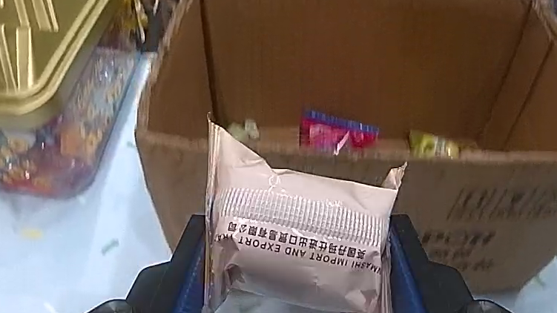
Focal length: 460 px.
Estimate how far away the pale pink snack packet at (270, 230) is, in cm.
10.9
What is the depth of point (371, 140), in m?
0.344
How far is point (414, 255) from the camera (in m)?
0.098
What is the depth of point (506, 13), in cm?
28.6
